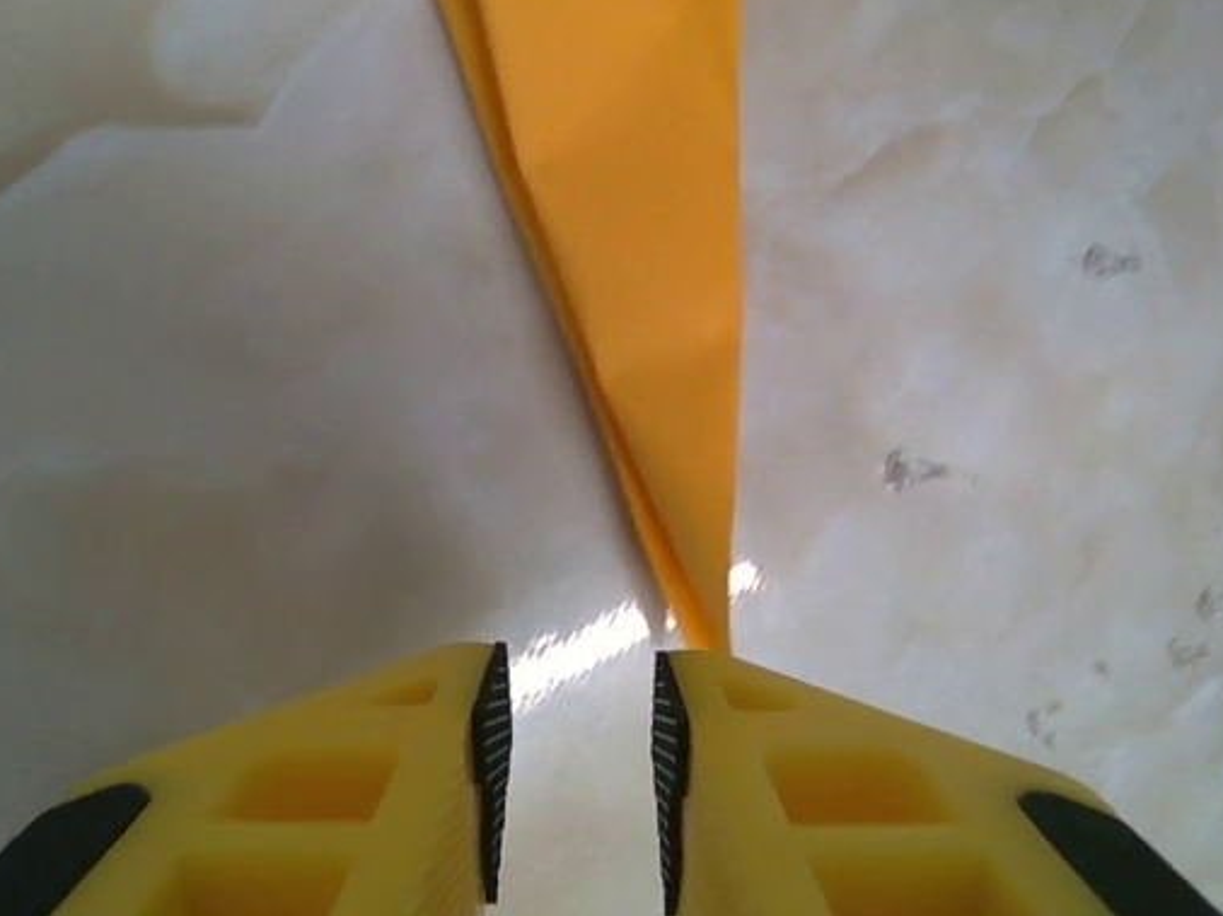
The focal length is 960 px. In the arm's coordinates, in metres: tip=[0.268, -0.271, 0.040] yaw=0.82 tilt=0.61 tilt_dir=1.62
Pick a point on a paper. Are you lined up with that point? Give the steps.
Paper: at (629, 122)
Going straight down, the gripper lands at: (487, 615)
Offset right in the image ~ 0.016 m
Offset up in the image ~ 0.062 m
Image right, in the arm's axes = (cos(yaw), sin(yaw)) = (cos(0.82), sin(0.82)) = (0.682, 0.731)
Image up, in the arm's axes = (-sin(yaw), cos(yaw)) = (-0.731, 0.682)
Move = offset right * image right + offset up * image up = 0.016 * (0.682, 0.731) + 0.062 * (-0.731, 0.682) = (-0.034, 0.054) m
Target = tip + move = (0.268, -0.271) + (-0.034, 0.054) = (0.234, -0.217) m
Length of the move = sqrt((-0.034)**2 + 0.054**2) = 0.064 m
Lined up (within 0.02 m)? 0.064 >= 0.02, so no
